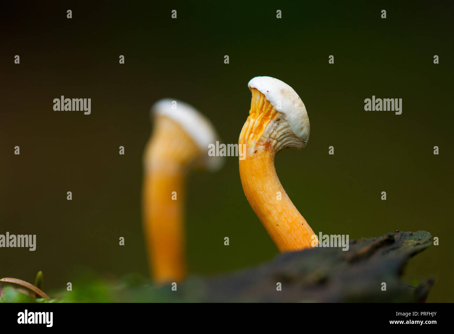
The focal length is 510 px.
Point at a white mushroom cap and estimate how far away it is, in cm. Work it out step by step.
Position in the image: (190, 126)
Edges: (164, 98), (222, 161)
Size in pixels = √((222 - 164)² + (161 - 98)²) = 86 px
Real size ≈ 1.8 cm
Distance from the camera = focal length · real size / size in pixels = 510 · 1.8 / 86 = 10.7 cm
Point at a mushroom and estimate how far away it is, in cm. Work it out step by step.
Position in the image: (169, 181)
Edges: (159, 282), (181, 101)
Size in pixels = √((181 - 159)² + (282 - 101)²) = 182 px
Real size ≈ 3.9 cm
Distance from the camera = focal length · real size / size in pixels = 510 · 3.9 / 182 = 10.9 cm
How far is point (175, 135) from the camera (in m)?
0.110
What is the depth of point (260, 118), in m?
0.089
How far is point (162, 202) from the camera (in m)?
0.109
